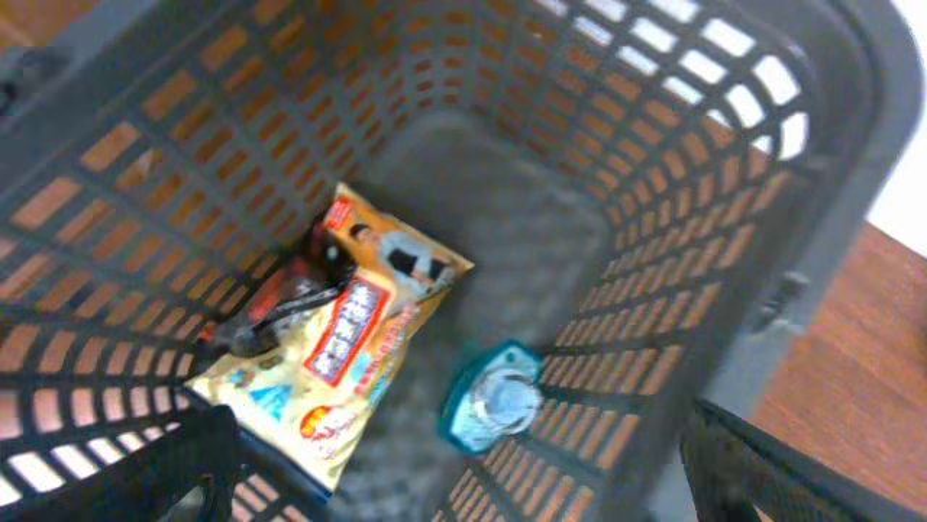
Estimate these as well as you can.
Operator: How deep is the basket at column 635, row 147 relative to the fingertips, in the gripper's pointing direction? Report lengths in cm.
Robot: 28.9cm more.
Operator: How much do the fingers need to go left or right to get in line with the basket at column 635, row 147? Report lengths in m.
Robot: Maybe 0.130m right.
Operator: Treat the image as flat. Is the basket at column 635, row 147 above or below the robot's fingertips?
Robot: In the image, the basket at column 635, row 147 is above the robot's fingertips.
